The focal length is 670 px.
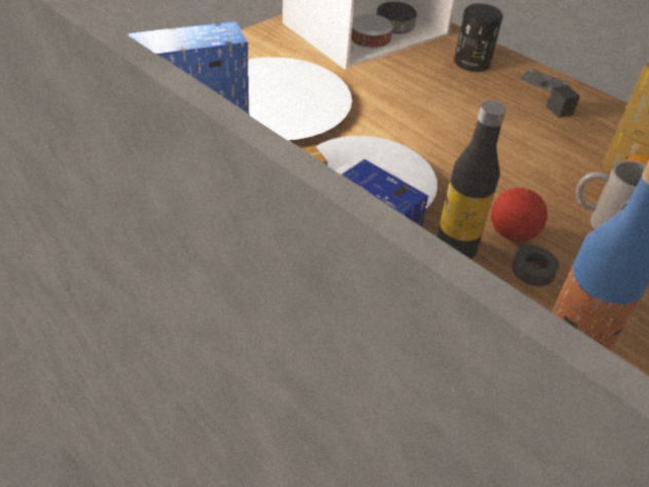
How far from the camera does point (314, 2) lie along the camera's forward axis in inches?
50.58

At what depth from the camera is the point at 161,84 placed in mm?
435

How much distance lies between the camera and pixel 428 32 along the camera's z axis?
4.587 ft

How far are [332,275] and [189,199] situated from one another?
14.7 cm

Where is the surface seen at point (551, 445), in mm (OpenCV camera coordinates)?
(111, 99, 326)

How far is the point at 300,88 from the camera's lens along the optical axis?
1219 mm

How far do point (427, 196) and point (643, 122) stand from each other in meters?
0.461

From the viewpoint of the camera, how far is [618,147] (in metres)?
1.061

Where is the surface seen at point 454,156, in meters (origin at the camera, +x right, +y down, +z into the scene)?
(0.216, -0.144, 1.103)

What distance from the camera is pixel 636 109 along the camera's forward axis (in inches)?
39.76

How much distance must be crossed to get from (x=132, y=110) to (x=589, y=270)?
470 mm

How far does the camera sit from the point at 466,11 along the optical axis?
49.16 inches

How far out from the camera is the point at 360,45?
133.4cm

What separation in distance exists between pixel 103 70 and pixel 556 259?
2.158 ft

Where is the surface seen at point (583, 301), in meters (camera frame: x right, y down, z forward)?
(0.274, 0.062, 0.701)

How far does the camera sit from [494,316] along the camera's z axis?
31.1cm
